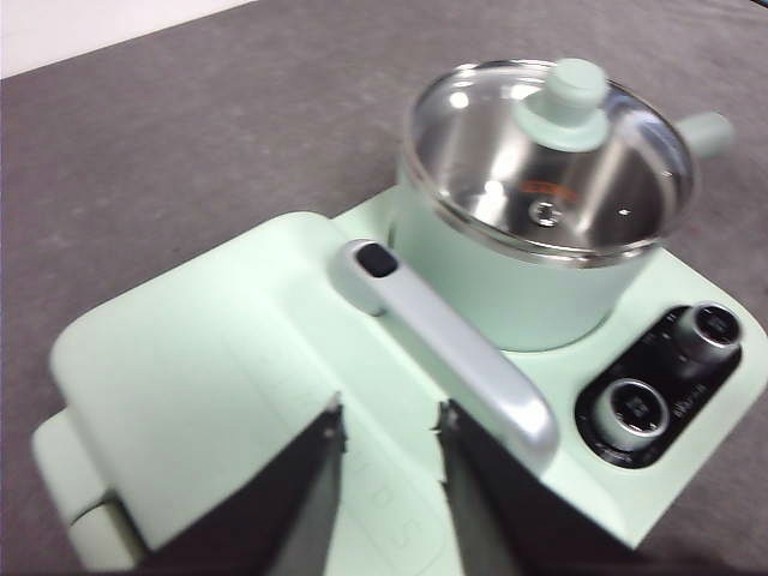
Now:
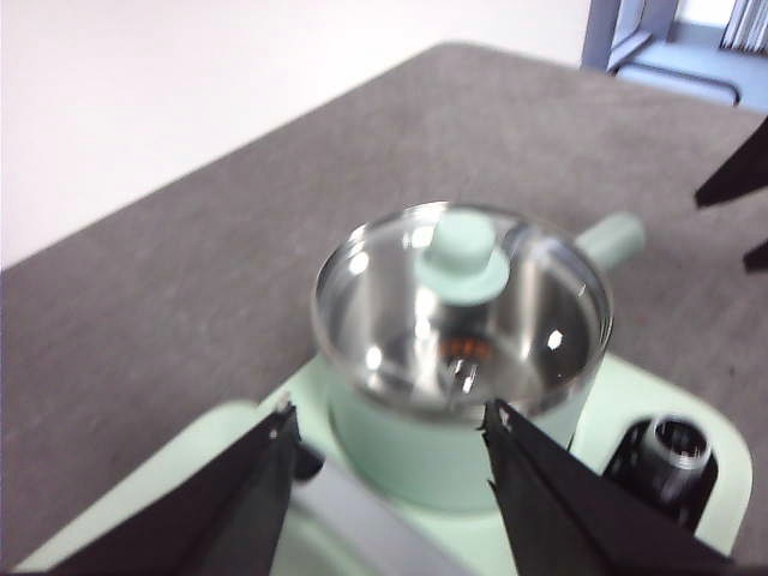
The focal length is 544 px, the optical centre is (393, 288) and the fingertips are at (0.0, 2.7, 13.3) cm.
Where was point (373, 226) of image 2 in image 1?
[481, 66]
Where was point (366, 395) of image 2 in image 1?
[447, 214]
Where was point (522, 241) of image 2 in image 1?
[618, 113]
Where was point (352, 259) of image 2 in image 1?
[454, 91]
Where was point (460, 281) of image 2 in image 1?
[558, 127]
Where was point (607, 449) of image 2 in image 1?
[641, 325]
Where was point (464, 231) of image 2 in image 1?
[578, 77]
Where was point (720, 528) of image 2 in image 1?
[728, 409]
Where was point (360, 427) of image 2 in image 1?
[428, 251]
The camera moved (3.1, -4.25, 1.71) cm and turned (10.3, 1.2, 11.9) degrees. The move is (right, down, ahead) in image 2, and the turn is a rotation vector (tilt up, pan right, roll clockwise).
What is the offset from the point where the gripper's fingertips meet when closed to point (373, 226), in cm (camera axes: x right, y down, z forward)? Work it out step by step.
Same point in image 1: (481, 66)
Lens distortion: small
With the camera's turn undone = (481, 66) rotated by (-10.3, -1.2, -11.9) degrees = (430, 162)
Shift in y = 162 - 226 = -64 px
Pixels from centre = 162 - 288 = -126 px
Depth = (focal length · move down - pixels from centre · move ahead) / shift = (544 · (-4.25) - (-126) · 1.71) / (-64) = (-2312 - (-215.46)) / (-64) = -2096.54 / (-64) = 32.8 cm
Right of the camera = (x - centre x) · depth / focal length = (373 - 393) · 32.8 / 544 = -1.2 cm
Down from the camera = (y - centre y) · depth / focal length = (226 - 288) · 32.8 / 544 = -3.7 cm
From the fingertips = (right, down, depth) - fingertips = (-1.2, -3.7, 32.8) - (0.0, 2.7, 13.3) = (-1.2, -6.4, 19.5) cm
Would closing now pinch that exact spot? no
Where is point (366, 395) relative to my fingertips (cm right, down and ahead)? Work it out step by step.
Same point in image 1: (447, 214)
Lens distortion: small
With the camera's turn undone = (447, 214) rotated by (-10.3, -1.2, -11.9) degrees = (429, 303)
Shift in y = 303 - 395 = -92 px
Pixels from centre = 303 - 288 = 15 px
Depth = (focal length · move down - pixels from centre · move ahead) / shift = (544 · (-4.25) - 15 · 1.71) / (-92) = (-2312 - 25.65) / (-92) = -2337.65 / (-92) = 25.4 cm
Right of the camera = (x - centre x) · depth / focal length = (366 - 393) · 25.4 / 544 = -1.3 cm
Down from the camera = (y - centre y) · depth / focal length = (395 - 288) · 25.4 / 544 = 5.0 cm
From the fingertips = (right, down, depth) - fingertips = (-1.3, 5.0, 25.4) - (0.0, 2.7, 13.3) = (-1.3, 2.3, 12.1) cm
Would closing now pinch that exact spot? no
